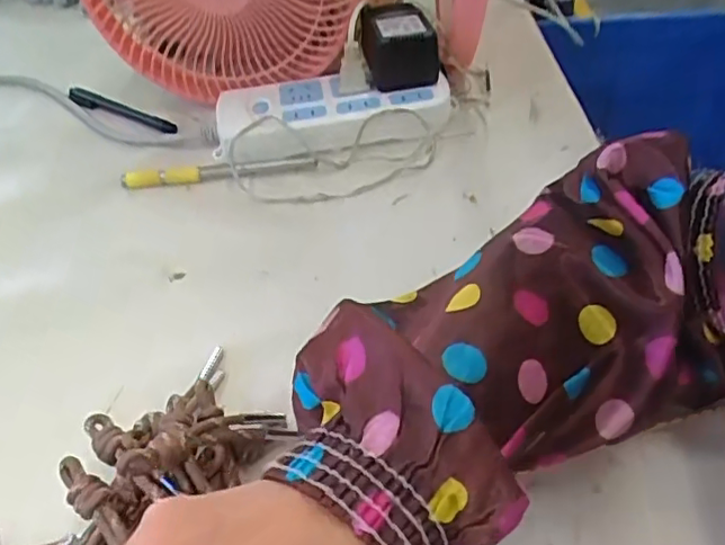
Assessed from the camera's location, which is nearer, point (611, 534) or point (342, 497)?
point (342, 497)

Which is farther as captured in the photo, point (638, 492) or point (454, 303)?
point (638, 492)

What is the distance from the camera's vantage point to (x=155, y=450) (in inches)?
11.05

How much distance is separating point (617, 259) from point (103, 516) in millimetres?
244

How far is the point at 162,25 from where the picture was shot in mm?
593

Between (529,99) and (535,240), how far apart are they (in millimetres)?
277

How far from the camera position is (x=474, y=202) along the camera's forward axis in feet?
1.523

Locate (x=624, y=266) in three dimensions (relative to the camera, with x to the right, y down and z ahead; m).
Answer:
(0.109, -0.003, 0.274)

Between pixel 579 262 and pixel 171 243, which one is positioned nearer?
pixel 579 262

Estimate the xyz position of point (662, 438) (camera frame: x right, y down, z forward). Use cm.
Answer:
(14.6, 8.1, 31.9)

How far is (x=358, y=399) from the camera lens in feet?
0.761

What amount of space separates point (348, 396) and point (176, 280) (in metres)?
0.230

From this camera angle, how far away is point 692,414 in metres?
0.324

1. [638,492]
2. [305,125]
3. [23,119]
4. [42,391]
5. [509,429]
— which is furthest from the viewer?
[23,119]

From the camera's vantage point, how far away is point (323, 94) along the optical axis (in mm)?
543

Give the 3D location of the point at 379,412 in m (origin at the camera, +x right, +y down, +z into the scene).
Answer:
(0.006, 0.048, 0.225)

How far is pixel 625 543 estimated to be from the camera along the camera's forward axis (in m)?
0.291

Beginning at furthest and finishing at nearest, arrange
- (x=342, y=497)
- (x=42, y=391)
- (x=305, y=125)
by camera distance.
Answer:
(x=305, y=125) > (x=42, y=391) > (x=342, y=497)

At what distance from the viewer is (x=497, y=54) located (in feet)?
1.977

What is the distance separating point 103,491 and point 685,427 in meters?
0.274

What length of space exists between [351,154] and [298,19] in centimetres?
12.3

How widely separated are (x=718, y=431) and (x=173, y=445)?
258mm

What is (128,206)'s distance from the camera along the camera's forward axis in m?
0.486
